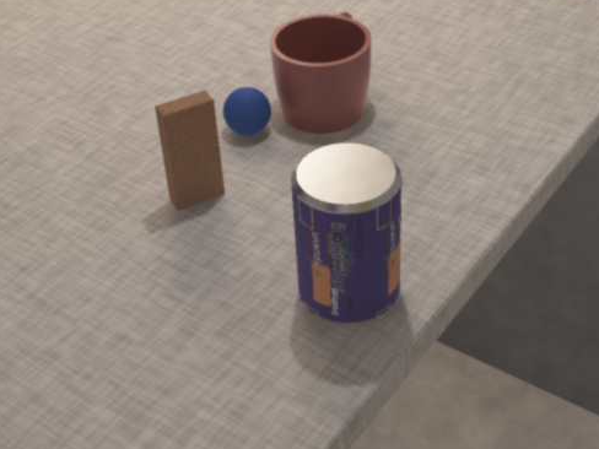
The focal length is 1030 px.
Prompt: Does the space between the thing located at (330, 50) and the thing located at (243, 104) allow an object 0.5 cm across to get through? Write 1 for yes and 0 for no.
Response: 1

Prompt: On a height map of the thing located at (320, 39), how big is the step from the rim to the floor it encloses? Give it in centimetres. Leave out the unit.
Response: 7.0

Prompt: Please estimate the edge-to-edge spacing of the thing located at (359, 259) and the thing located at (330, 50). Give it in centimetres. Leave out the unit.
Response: 15.5

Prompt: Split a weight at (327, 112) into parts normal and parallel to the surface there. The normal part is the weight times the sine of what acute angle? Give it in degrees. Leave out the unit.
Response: 7

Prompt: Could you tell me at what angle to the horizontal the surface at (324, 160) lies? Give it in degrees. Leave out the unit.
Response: 0

